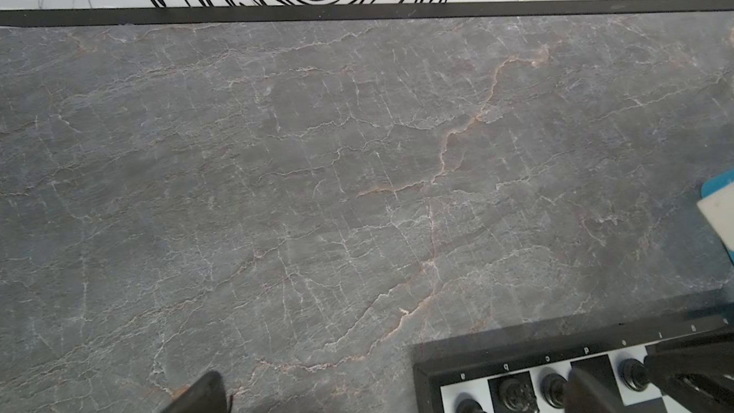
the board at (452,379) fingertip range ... 16.7cm.
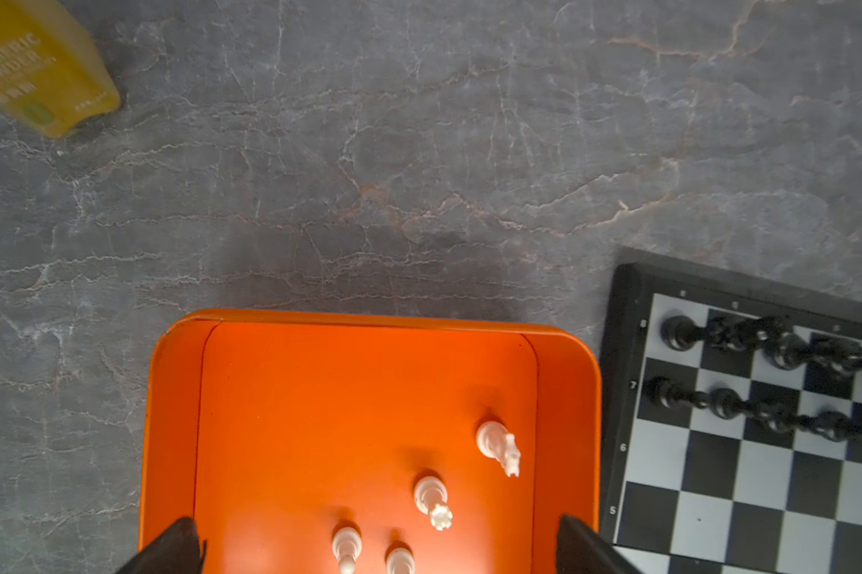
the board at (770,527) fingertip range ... 25.3cm.
